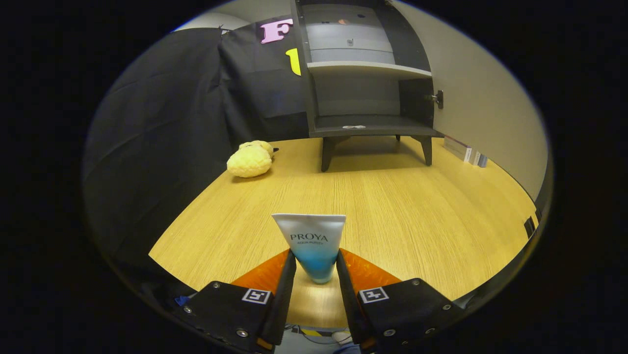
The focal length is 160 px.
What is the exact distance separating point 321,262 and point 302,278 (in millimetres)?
72

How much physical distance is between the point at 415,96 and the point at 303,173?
44.4 centimetres

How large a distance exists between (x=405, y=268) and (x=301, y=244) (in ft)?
0.485

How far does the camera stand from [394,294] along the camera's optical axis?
0.059 m

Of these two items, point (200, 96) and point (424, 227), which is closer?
point (424, 227)

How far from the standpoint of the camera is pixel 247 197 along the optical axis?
32.2cm

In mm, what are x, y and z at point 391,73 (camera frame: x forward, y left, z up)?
(303, -202, 347)

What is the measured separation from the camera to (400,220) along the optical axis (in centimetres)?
22.7

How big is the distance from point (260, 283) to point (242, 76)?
1.031 m

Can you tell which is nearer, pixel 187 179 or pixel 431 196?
pixel 431 196

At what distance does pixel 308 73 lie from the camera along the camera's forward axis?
0.283 metres

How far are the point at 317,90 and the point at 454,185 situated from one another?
0.537 meters

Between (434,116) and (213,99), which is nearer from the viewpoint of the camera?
(434,116)

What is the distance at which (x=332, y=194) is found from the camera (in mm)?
311

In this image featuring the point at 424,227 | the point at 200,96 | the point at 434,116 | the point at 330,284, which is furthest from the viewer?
the point at 200,96

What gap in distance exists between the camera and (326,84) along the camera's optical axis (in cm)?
46.2

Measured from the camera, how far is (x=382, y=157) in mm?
429

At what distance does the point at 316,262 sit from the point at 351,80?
598 mm

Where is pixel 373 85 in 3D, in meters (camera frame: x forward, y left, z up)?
(0.452, -0.201, 0.402)

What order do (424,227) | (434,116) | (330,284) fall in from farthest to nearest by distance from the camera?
(434,116) → (424,227) → (330,284)

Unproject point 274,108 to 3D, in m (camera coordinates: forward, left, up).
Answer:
(0.755, 0.235, 0.461)

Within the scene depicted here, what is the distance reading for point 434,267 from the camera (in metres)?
0.140

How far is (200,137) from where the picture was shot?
2.140 feet
